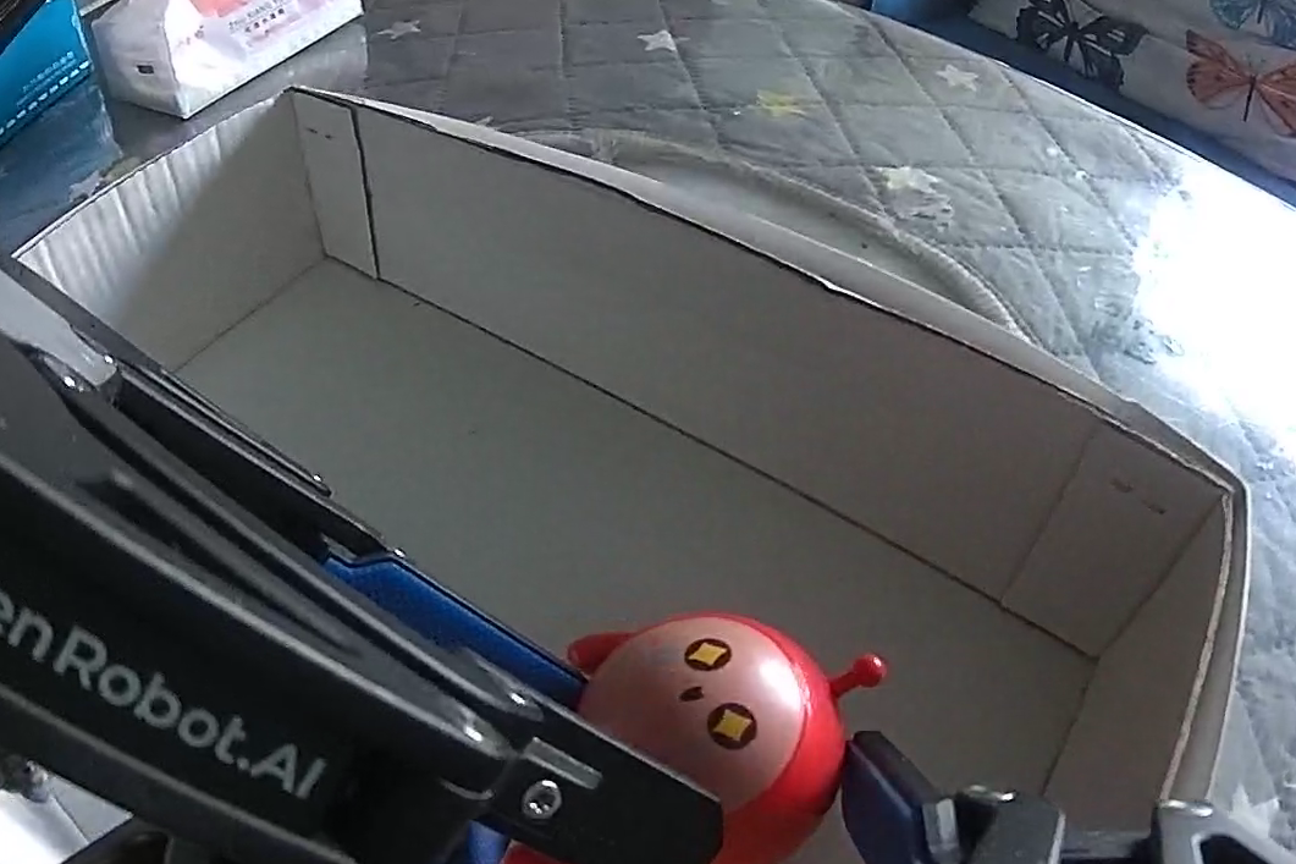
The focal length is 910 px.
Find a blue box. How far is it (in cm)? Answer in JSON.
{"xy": [47, 56], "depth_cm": 36.0}
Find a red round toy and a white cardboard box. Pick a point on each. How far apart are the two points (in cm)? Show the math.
Red round toy: at (712, 697), depth ≈ 12.6 cm
White cardboard box: at (610, 405), depth ≈ 24.7 cm
Difference across the image ≈ 6.3 cm
Depth difference = 24.7 - 12.6 = 12.1 cm
Straight-line distance = √(difference across the image² + depth difference²) = √(6.3² + 12.1²) = 13.6 cm
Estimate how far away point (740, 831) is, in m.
0.125
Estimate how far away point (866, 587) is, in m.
0.217
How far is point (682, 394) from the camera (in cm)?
23.0
